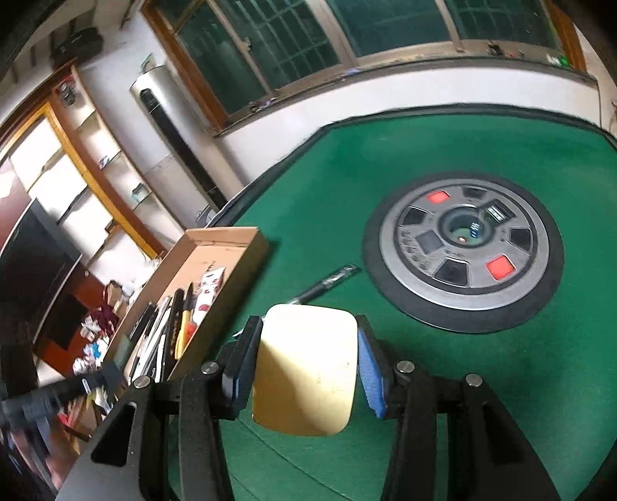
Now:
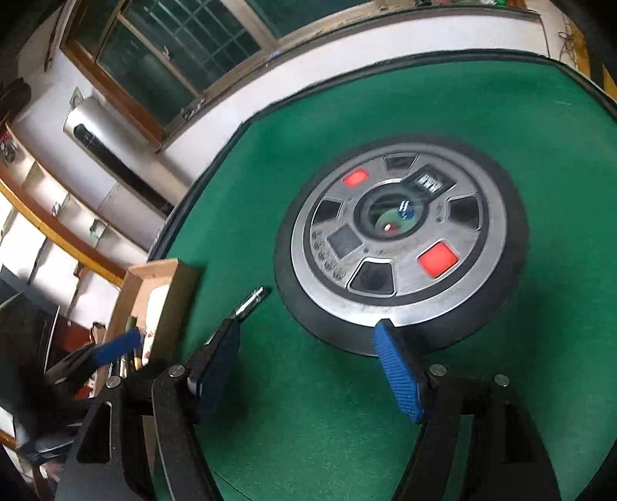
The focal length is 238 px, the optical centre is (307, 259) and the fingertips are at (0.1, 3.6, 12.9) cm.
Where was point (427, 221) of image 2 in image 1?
[493, 240]
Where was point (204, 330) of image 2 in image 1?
[273, 300]
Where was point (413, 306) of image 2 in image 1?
[481, 297]
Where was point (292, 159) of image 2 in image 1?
[378, 170]
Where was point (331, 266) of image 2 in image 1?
[418, 258]
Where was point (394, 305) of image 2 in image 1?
[467, 294]
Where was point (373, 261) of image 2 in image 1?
[453, 260]
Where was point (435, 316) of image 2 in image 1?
[497, 306]
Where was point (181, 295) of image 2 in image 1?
[251, 262]
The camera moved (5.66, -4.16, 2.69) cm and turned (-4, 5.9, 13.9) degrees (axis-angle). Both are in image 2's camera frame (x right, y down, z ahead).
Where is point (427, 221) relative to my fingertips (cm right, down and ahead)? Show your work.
Match in image 1: (493, 240)
Lens distortion: too large to triangulate
Estimated depth ≈ 15.7 cm
Right of the camera ≈ 8.8 cm
Down from the camera ≈ -2.8 cm
From the fingertips = (right, down, depth) − fingertips = (8.8, -2.8, 15.7) − (0.1, 3.6, 12.9) = (8.7, -6.4, 2.8) cm
If I closed now, would that point be between the fingertips? no
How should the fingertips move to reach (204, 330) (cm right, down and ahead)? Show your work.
Match in image 1: (273, 300)
Lens distortion: too large to triangulate
Estimated depth ≈ 22.2 cm
Right of the camera ≈ -10.6 cm
Down from the camera ≈ 7.3 cm
From the fingertips = (right, down, depth) − fingertips = (-10.6, 7.3, 22.2) − (0.1, 3.6, 12.9) = (-10.7, 3.7, 9.3) cm
If I closed now, would that point be between the fingertips? no
